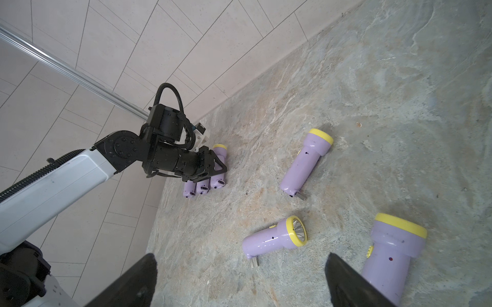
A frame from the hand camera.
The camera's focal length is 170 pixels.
So is the lilac flashlight at pixel [398, 237] left of the fingers, or right of them?
Answer: right
How much approach distance remains between the fingertips and the lilac flashlight at pixel [398, 237]?
Answer: 7.4 cm
If the gripper moves 40 cm in the direction it points, is it still short of the purple flashlight at pixel [318, 142], or not?
Answer: no
